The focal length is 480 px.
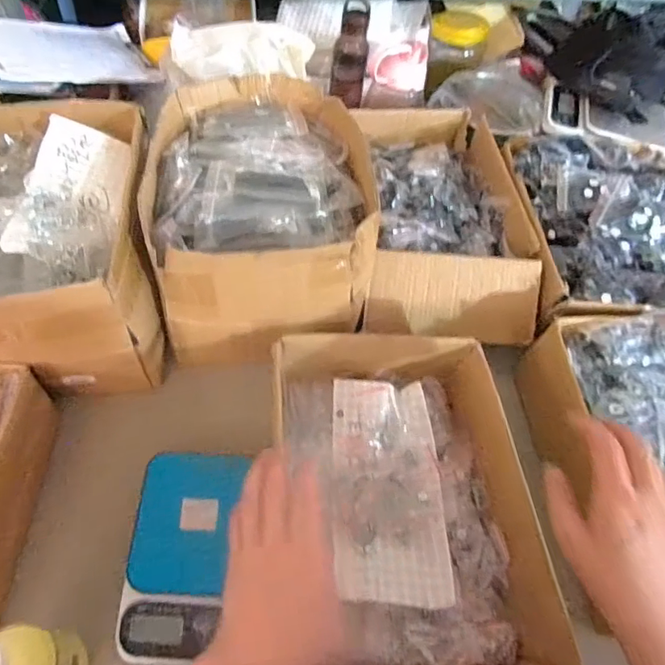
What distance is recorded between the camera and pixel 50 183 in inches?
21.53

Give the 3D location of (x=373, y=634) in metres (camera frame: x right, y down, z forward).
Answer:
(0.033, 0.284, 0.521)

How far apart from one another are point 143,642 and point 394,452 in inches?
12.81

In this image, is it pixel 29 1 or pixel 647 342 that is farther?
pixel 29 1

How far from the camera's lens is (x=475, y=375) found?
0.601 meters

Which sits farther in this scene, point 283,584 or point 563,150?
point 563,150

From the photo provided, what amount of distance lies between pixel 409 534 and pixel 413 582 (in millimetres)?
44

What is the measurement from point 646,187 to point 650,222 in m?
0.066

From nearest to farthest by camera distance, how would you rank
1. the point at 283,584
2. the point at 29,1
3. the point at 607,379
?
the point at 283,584 < the point at 607,379 < the point at 29,1

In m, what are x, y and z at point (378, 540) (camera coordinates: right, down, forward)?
(0.043, 0.216, 0.566)

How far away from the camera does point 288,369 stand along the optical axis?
58.9 centimetres

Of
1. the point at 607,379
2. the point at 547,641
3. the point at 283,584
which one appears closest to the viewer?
the point at 283,584

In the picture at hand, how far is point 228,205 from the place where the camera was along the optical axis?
55.9 cm

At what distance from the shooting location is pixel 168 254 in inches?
19.40

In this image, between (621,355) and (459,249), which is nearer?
(621,355)

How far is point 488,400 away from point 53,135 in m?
0.624

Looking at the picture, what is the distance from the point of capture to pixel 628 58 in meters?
0.888

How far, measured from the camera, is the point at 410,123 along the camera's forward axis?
2.858ft

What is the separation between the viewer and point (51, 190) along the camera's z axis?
543mm

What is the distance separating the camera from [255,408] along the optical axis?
0.709 meters

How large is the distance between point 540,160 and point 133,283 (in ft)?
2.033

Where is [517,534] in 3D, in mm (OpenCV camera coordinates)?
(174, 190, 534)

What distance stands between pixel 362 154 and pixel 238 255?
229 millimetres
